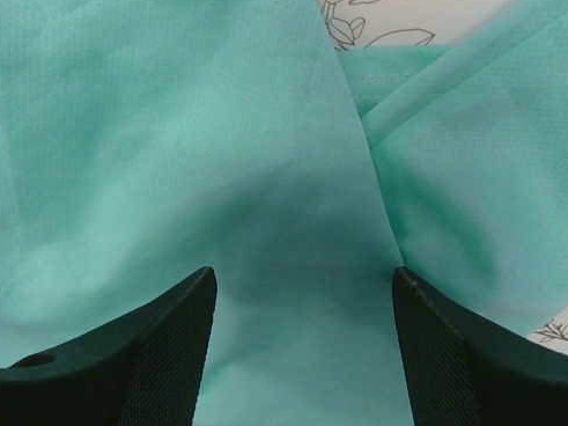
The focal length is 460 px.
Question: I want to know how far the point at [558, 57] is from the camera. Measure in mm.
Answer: approx. 117 mm

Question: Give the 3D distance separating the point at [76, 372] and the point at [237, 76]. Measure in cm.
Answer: approx. 9.4 cm

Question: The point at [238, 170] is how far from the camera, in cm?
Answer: approx. 14.4 cm

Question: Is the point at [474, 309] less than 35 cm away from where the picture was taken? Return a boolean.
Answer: true

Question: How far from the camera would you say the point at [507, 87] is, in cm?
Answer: approx. 12.2 cm

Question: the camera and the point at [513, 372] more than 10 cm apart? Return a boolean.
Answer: false

